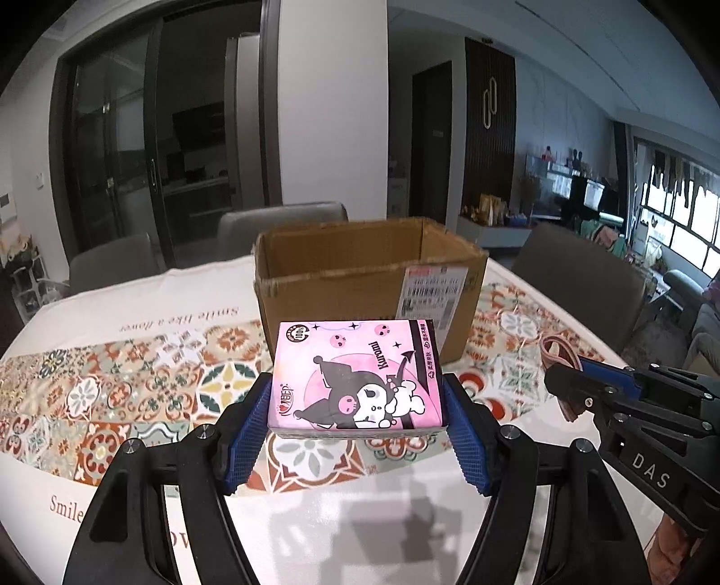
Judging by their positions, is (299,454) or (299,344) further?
(299,454)

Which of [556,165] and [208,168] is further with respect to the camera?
[208,168]

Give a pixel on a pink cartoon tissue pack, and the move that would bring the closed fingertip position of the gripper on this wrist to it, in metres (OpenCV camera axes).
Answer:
(353, 378), offset (-0.001, -0.006, -0.023)

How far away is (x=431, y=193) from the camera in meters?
3.034

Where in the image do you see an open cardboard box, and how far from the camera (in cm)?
[360, 279], 23.8 cm

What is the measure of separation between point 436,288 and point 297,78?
1.425 metres

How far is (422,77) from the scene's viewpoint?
96.55 inches

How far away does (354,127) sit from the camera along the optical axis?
1.252 metres

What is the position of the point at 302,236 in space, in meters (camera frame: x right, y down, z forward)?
(-0.071, -0.092, 0.349)

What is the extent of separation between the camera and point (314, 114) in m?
1.166

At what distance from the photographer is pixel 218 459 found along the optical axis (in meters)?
0.065

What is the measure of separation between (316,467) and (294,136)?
144.4 cm

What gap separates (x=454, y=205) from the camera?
2.622m

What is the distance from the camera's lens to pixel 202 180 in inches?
113.53

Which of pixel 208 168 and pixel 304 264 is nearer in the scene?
pixel 304 264

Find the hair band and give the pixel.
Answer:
(556,353)

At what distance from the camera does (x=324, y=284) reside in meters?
0.230

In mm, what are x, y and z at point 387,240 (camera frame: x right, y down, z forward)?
(44, -94, 384)

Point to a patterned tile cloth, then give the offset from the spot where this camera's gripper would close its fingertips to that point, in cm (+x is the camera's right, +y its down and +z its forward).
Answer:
(135, 392), offset (-31.0, 8.6, 15.2)

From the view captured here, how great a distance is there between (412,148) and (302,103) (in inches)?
100.50

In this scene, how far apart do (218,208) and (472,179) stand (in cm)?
286.5
